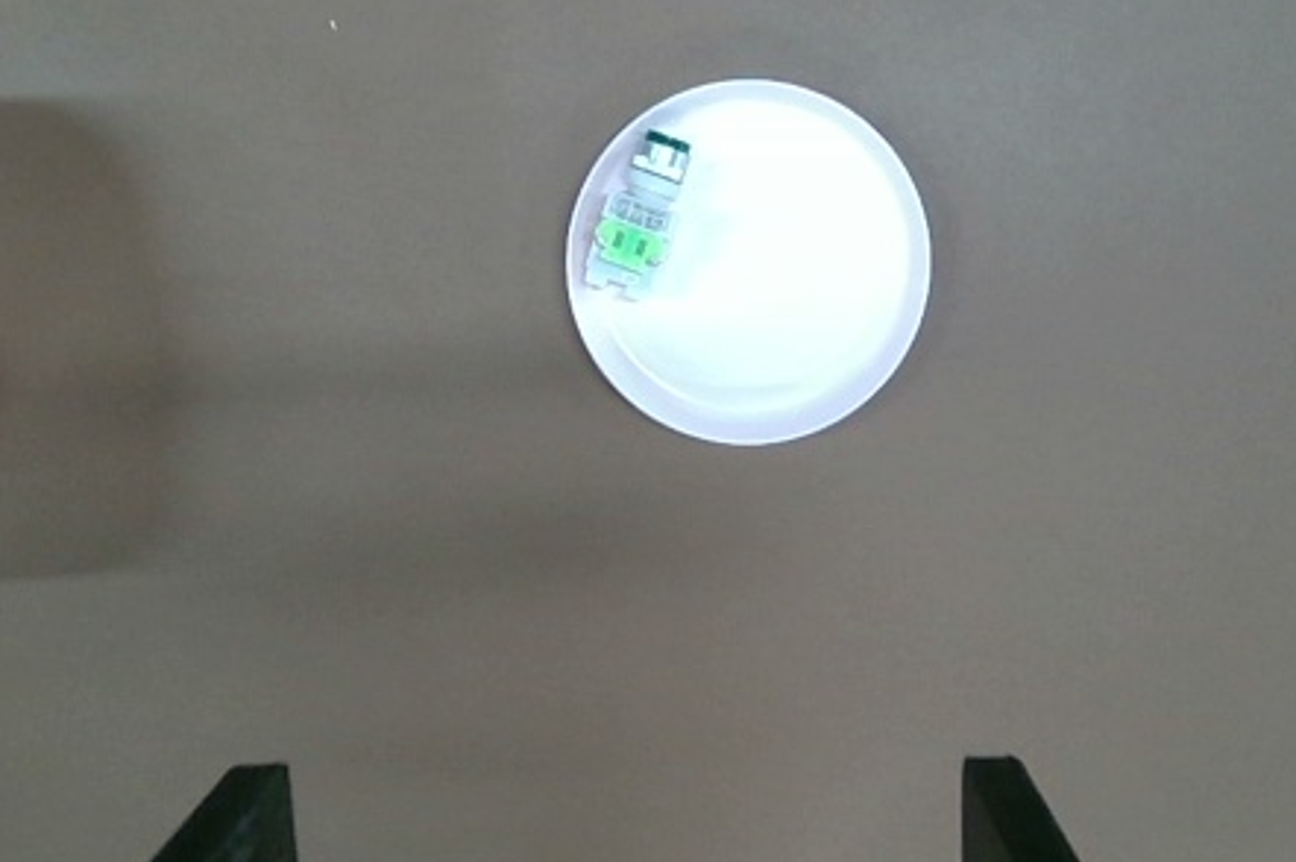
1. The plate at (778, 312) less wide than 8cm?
no
